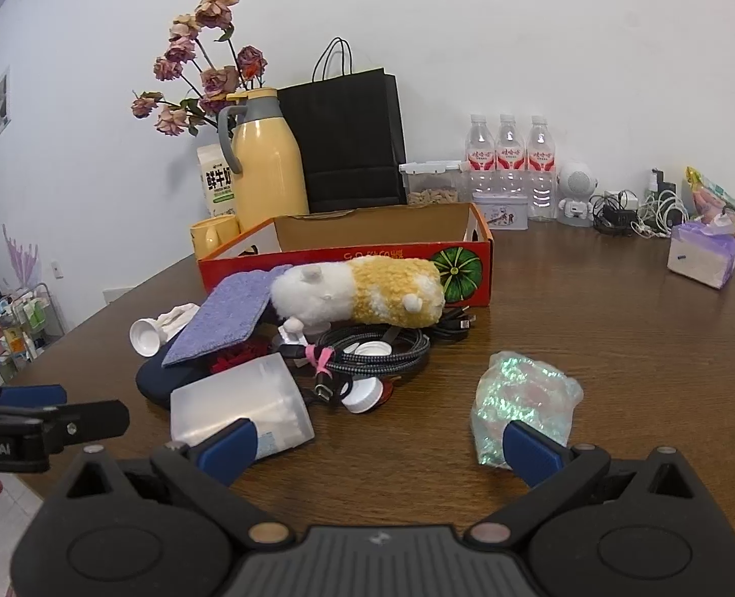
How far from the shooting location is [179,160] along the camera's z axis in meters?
0.95

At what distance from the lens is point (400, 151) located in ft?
2.40

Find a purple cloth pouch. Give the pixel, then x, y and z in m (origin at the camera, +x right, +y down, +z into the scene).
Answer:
(224, 315), at (-0.126, 0.013, 0.316)

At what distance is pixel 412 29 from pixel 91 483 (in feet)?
2.90

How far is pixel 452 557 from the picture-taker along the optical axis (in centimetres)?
4.6

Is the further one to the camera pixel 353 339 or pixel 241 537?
pixel 353 339

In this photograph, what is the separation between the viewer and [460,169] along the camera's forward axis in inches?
25.56

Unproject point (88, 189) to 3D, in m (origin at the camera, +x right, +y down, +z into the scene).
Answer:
(-1.059, -0.441, 1.102)

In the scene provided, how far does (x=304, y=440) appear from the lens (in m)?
0.22

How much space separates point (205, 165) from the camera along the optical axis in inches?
28.53

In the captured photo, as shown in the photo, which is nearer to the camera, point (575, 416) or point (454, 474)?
point (454, 474)

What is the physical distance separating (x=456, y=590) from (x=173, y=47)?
840 millimetres

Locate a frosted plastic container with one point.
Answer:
[244,409]

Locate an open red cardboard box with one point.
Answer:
(313, 253)

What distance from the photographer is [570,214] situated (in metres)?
0.69

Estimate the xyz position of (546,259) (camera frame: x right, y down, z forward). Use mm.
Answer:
(255, -60, 497)

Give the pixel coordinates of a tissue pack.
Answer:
[701,259]

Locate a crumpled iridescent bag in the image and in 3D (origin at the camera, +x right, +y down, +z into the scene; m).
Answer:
[523,398], at (0.078, 0.049, 0.173)

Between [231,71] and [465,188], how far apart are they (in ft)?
1.72

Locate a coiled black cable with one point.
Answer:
(376, 355)

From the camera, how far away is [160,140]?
941 mm

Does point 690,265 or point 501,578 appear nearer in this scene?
point 501,578

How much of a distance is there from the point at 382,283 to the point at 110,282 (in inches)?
55.77
